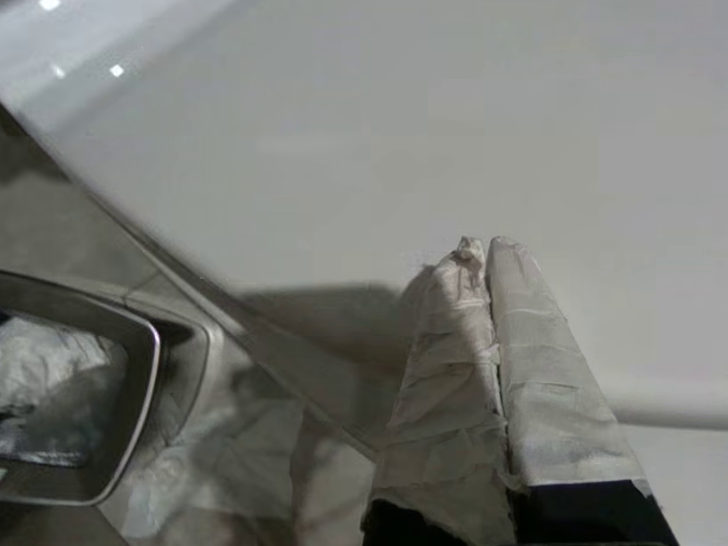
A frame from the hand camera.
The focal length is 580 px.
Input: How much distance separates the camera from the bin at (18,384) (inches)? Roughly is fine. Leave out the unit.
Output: 24
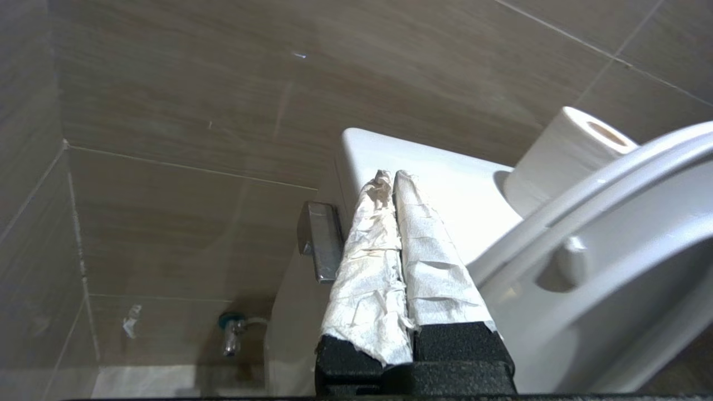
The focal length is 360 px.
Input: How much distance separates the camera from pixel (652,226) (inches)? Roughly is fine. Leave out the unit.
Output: 9
